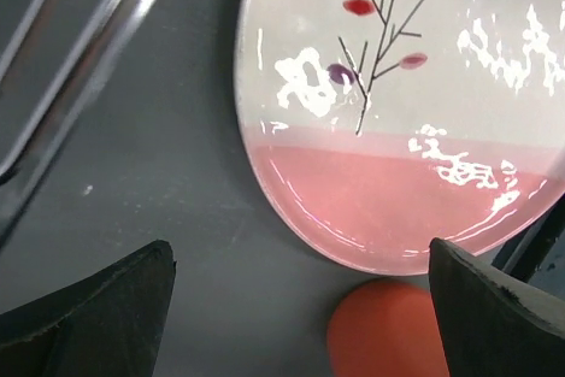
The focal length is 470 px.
Input: How far sideways must you move the gripper to be aligned with the cup at (399, 372), in m?
Output: 0.042 m right
Input: Whether the plate at (447, 84) is to the gripper's right.
Output: Yes
